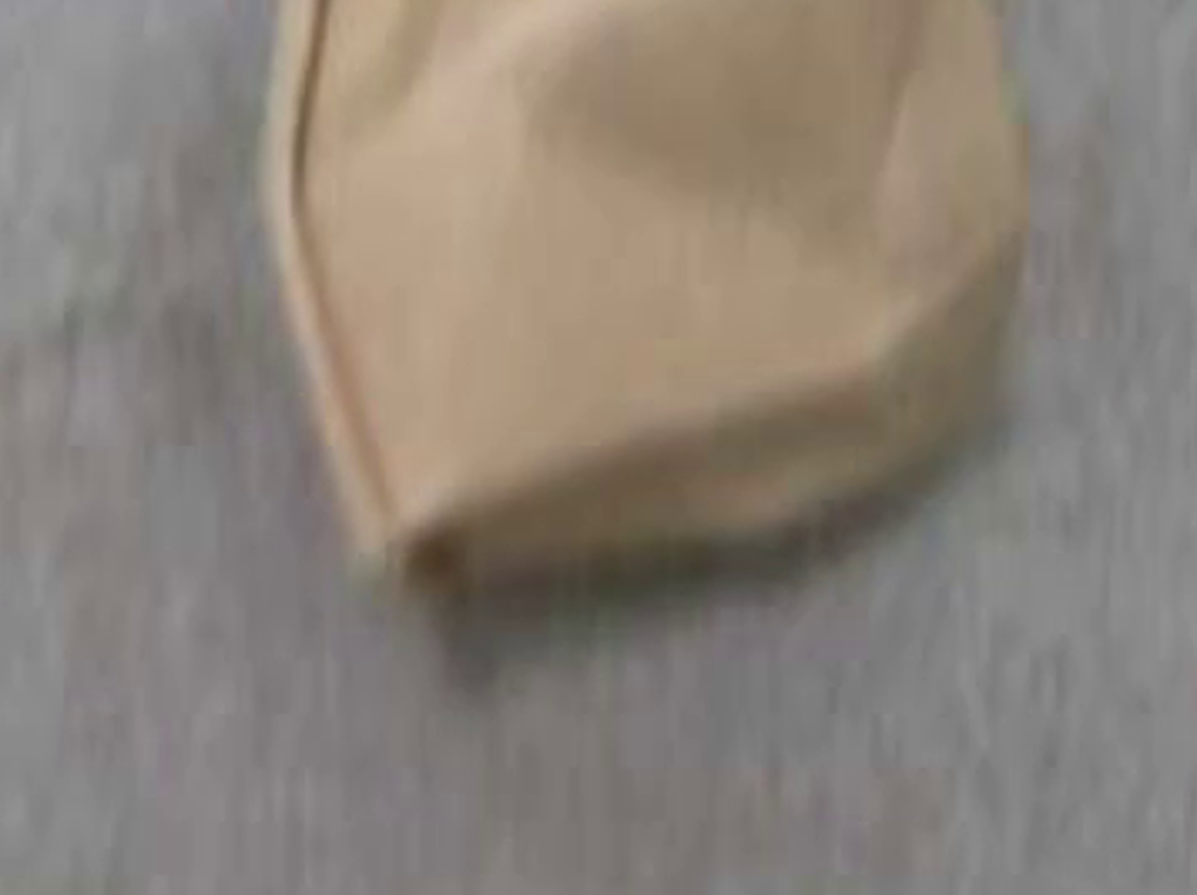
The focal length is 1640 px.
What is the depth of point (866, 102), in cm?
16.1
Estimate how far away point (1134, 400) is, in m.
0.19
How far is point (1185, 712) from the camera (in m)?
0.18
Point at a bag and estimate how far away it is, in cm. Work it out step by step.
Pixel: (658, 122)
Opposite edges: (279, 31), (1004, 31)
Size in the image = 1004 - 279 = 725 px
Actual size ~ 7.4 cm
Depth = focal length * actual size / size in the image = 1640 * 7.4 / 725 = 16.7 cm
